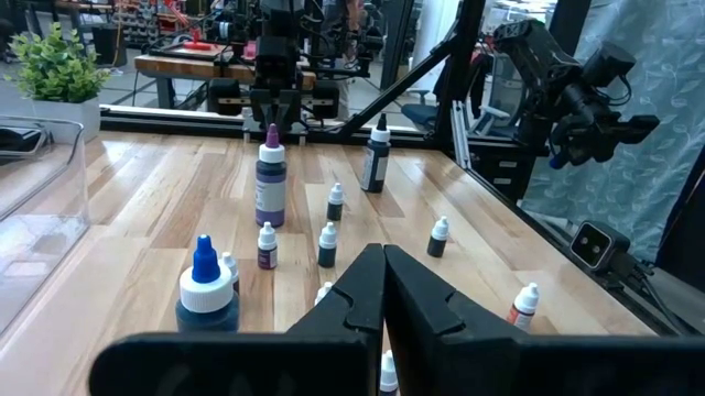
Which way, up or down in its own camera frame, should the end effector shift to point directly at the blue-tipped bottle at x=206, y=304?
down
Fingertips to the small bottle at x=378, y=143: how far? Give it in centimeters. Digits only.
42.2
Horizontal alignment with the blue-tipped bottle at x=206, y=304 requires moving which way, left or right?
left
